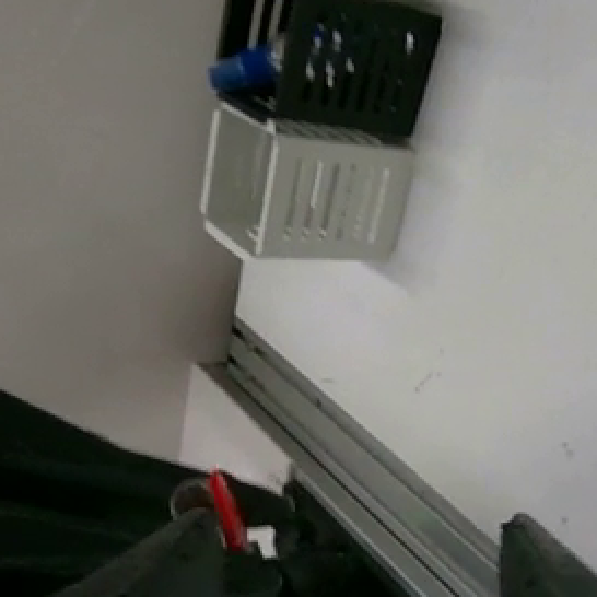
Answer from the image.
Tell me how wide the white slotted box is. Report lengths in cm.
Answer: 8.1 centimeters.
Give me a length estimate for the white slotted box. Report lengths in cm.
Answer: 13.1 centimeters.
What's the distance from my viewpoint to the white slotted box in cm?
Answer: 51.5 centimeters.
